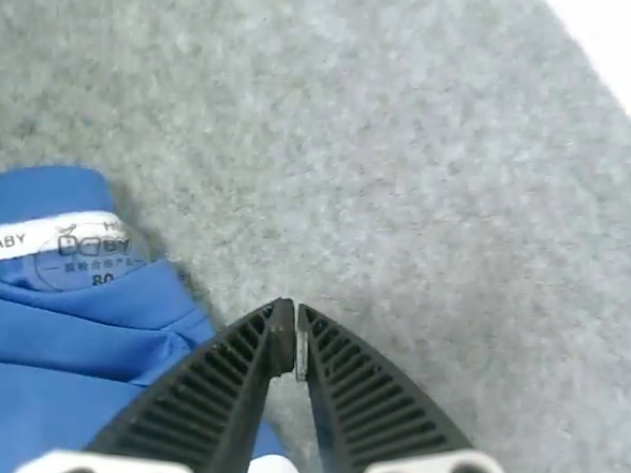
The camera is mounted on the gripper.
Question: Does the spot at pixel (10,443) fall at a range of less than 70 mm from the camera?
(A) Yes
(B) No
Answer: B

Question: which one closer to camera, the spot at pixel (21,256) or the spot at pixel (351,47)?
(A) the spot at pixel (21,256)
(B) the spot at pixel (351,47)
Answer: A

Question: How far away from the viewer does the spot at pixel (544,179) sit?
(A) 1315 mm
(B) 401 mm
(C) 221 mm
(D) 726 mm
Answer: C

Question: From where this photo was taken, how far away is the spot at pixel (312,80)?
(A) 131 mm
(B) 198 mm
(C) 86 mm
Answer: B

